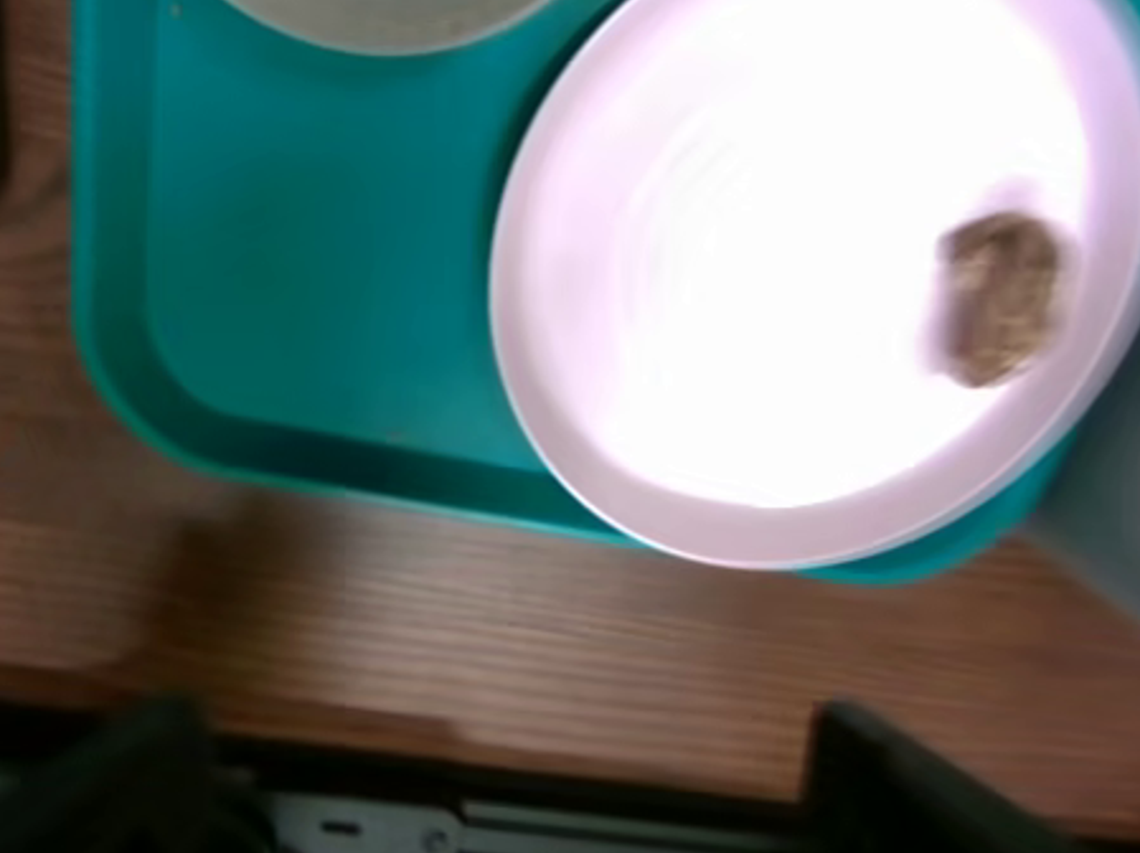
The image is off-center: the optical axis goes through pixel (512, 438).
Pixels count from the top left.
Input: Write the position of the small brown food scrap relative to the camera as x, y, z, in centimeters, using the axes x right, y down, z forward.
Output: [14.3, -5.5, 23.9]
